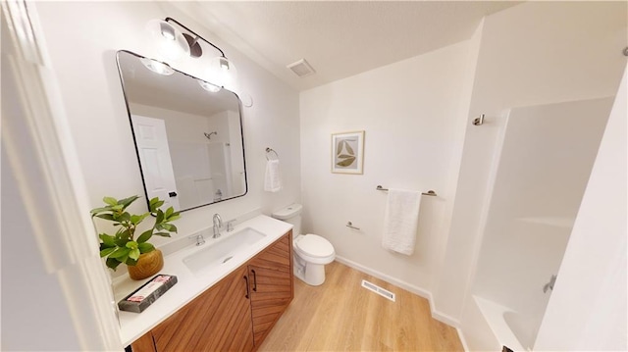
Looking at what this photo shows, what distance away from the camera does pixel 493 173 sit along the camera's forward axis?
1.05 m

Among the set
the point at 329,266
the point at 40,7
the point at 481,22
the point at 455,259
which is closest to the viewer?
the point at 40,7

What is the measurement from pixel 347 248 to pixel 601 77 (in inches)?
76.9

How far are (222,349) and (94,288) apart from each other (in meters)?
1.03

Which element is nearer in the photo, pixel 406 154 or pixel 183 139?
pixel 183 139

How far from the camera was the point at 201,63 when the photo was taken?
1106mm

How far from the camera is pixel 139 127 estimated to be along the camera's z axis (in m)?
0.89

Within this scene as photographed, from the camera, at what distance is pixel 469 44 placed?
1.15 meters

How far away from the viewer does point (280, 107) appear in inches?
65.8

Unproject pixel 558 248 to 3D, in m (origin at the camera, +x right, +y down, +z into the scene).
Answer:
(1.47, 0.43, 1.02)

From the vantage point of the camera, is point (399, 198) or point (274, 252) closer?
point (274, 252)

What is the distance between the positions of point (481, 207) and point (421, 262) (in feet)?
2.31

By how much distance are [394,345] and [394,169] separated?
1.29 metres

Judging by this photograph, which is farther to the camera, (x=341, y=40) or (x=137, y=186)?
(x=341, y=40)

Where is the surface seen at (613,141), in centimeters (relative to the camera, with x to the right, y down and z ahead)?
(48, -5, 27)

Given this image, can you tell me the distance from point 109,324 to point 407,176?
1.66 m

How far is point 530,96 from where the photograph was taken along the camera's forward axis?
0.95m

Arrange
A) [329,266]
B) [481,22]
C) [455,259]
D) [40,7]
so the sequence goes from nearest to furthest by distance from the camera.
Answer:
[40,7] → [481,22] → [455,259] → [329,266]

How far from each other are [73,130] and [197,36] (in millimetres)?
795

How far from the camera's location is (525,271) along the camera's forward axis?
1.11 m

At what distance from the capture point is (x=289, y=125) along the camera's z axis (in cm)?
180

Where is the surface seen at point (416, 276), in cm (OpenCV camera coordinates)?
(94, 91, 156)

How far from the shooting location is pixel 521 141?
975 millimetres
